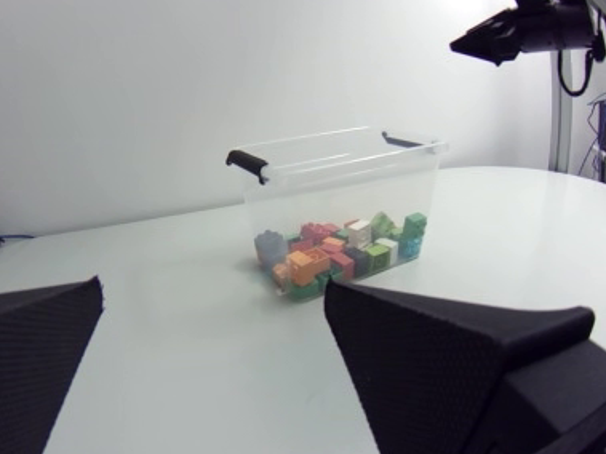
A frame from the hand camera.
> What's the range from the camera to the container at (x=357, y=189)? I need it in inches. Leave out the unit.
16.8
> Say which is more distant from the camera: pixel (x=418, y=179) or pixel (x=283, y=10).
pixel (x=283, y=10)
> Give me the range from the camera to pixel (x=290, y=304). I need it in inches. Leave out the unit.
18.1
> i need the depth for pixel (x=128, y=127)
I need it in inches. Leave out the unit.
26.6
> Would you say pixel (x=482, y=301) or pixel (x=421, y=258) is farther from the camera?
pixel (x=421, y=258)
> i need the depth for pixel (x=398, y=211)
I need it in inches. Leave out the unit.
19.0
